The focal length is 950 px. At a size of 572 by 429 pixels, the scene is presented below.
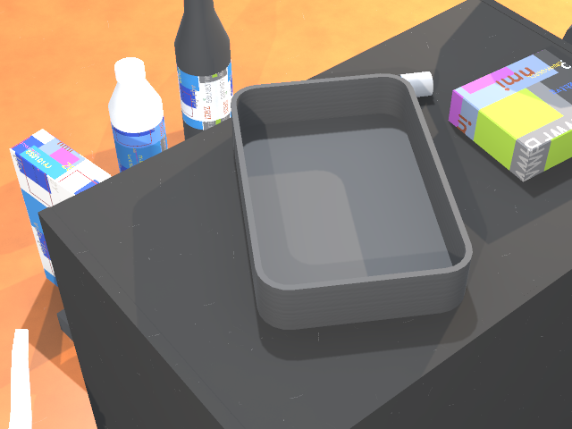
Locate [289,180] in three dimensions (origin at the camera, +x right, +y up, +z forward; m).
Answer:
(0.002, 0.024, 0.660)

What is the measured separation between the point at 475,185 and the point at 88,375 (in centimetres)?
34.0

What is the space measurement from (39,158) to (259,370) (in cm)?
37.9

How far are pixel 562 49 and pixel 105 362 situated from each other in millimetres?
436

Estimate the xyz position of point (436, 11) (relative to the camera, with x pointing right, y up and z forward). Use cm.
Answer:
(20.7, 28.0, 131.1)

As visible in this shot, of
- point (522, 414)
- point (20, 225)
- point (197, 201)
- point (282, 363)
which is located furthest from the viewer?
point (20, 225)

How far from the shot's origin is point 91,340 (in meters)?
0.69

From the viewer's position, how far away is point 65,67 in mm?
1228

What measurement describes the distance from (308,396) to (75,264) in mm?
187

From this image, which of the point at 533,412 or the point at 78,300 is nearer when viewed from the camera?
the point at 78,300

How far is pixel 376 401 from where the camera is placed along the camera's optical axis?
21.09 inches

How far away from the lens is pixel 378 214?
636 mm

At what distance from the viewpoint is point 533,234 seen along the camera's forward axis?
626 millimetres

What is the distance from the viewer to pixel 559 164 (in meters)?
0.67

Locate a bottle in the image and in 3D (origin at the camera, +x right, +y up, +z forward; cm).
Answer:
[136,115], at (-15.3, 10.1, 97.5)

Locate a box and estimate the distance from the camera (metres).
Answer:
(519, 113), 0.667 metres

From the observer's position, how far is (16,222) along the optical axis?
3.387ft

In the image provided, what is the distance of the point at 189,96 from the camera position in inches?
41.27

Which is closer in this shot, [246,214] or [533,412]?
[246,214]
